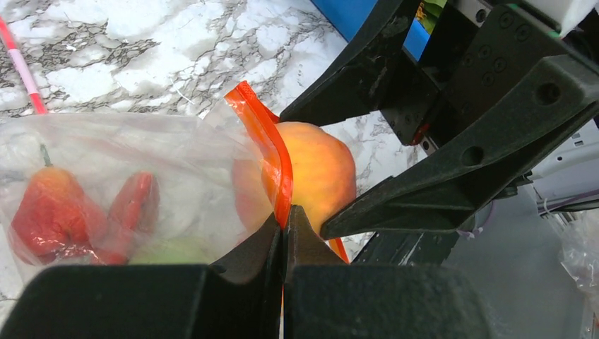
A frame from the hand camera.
What's the camera depth reading for the point at [193, 26]? Tell me briefly. Answer: Roughly 16.1 in.
Which object has the greater depth, the point at [350, 251] or the point at [402, 42]? Tell me briefly. Answer: The point at [350, 251], I'd say.
between the point at [368, 229] and the point at [209, 81] which is further from camera
Tell me briefly. Answer: The point at [209, 81] sits farther back.
